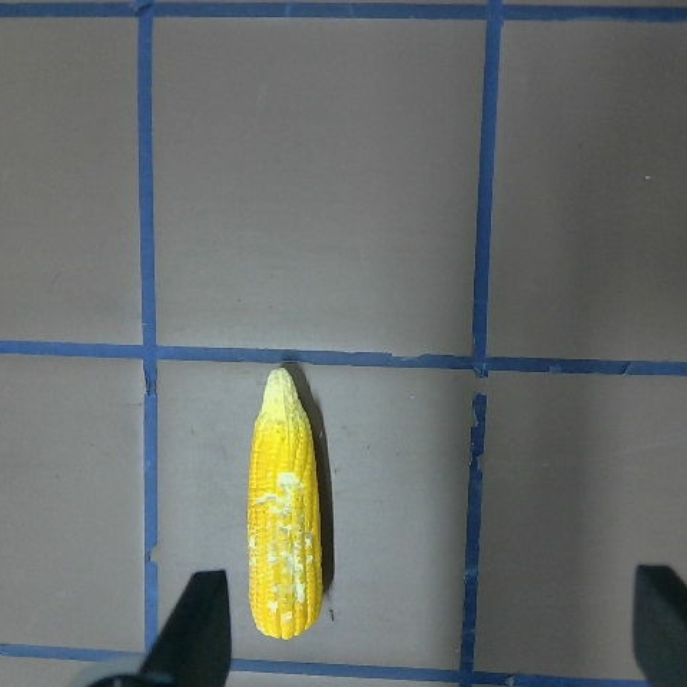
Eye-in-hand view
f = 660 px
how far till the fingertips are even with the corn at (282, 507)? Estimated 0.288m.
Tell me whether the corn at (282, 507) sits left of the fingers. Yep.
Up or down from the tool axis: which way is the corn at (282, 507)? You'd move down.
